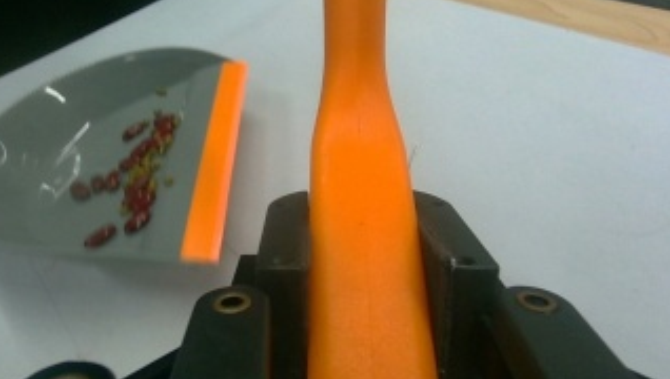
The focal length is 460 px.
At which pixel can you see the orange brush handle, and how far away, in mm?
(365, 257), 85 mm

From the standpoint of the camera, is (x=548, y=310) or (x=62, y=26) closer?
(x=548, y=310)

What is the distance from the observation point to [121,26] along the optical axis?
47.5 cm

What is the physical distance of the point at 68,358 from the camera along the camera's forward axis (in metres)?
0.219

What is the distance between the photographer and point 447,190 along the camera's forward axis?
263 millimetres

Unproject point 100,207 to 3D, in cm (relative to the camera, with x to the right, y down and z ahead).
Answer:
(-13.5, 1.0, 25.6)

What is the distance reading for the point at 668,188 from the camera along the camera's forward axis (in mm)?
243

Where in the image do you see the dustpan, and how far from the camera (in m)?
[60, 163], 0.291 m

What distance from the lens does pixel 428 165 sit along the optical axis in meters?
0.278

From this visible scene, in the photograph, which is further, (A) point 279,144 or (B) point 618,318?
(A) point 279,144

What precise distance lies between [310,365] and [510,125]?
0.838 ft

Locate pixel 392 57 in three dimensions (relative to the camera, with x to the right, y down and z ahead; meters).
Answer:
(0.045, -0.103, 0.366)

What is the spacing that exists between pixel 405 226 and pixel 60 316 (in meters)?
0.227

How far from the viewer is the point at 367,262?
84 mm

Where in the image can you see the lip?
(213, 163)

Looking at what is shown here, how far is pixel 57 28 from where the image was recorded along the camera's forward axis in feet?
1.553

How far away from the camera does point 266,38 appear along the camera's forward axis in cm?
41.3

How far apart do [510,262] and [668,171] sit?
4.18 inches

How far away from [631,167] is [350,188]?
0.227 m

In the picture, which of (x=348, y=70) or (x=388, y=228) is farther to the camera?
(x=348, y=70)
